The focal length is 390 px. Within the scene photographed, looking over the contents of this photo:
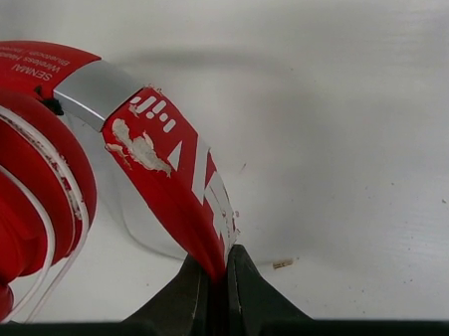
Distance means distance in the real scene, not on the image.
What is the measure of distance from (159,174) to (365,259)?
191mm

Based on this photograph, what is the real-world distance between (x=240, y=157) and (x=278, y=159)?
0.090 feet

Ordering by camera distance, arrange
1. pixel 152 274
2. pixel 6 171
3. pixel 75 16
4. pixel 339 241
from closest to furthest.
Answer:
pixel 6 171 → pixel 339 241 → pixel 75 16 → pixel 152 274

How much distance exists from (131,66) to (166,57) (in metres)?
0.03

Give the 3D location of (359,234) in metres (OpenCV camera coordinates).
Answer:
(0.085, 0.041, 0.242)

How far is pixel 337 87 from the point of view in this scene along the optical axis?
0.23 metres

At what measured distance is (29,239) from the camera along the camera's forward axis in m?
0.15

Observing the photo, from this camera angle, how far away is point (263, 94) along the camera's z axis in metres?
0.25

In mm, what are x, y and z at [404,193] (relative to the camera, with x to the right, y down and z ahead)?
(103, 15, 223)

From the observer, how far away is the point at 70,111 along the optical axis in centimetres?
9.4

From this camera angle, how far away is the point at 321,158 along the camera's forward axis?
0.24 m

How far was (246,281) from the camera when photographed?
9.9 centimetres

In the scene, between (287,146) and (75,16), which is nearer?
(287,146)

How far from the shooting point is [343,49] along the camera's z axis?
0.22m

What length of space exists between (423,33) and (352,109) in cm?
5.1

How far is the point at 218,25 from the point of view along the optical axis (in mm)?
251

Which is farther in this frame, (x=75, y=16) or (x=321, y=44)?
(x=75, y=16)

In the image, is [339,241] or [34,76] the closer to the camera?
[34,76]

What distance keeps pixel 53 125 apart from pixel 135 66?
0.495 feet

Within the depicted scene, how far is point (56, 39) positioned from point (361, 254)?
11.14 inches

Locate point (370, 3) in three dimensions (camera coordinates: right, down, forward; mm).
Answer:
(76, -86, 208)

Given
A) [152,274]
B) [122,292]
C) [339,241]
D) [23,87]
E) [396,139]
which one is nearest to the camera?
[23,87]

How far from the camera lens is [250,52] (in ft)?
0.81
